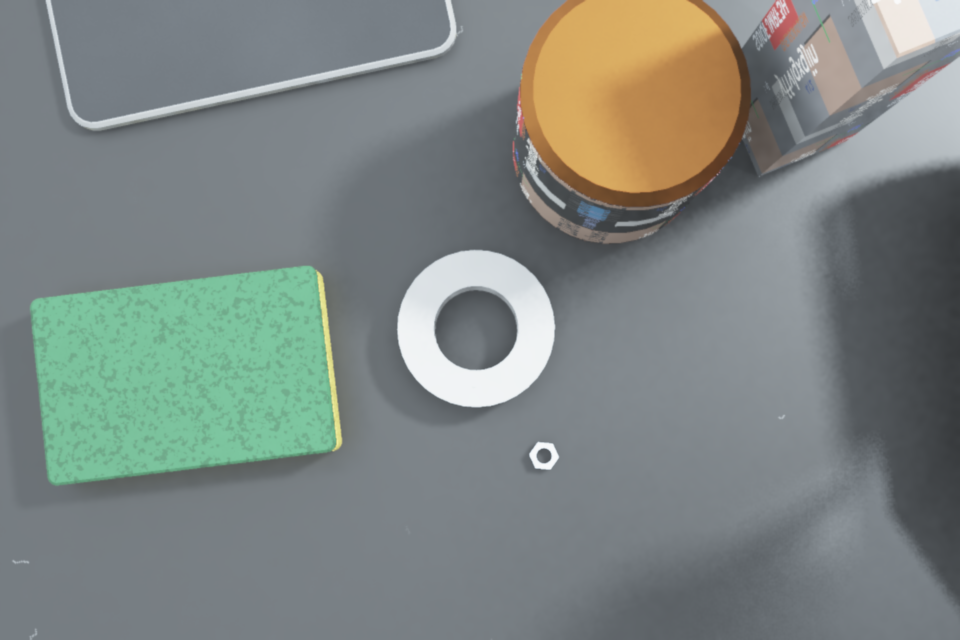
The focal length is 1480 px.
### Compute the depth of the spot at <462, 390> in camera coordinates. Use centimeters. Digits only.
55.4

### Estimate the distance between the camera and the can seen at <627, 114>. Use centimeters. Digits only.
46.9

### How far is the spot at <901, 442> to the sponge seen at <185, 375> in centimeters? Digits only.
27.5

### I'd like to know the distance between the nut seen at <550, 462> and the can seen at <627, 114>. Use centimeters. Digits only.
15.6

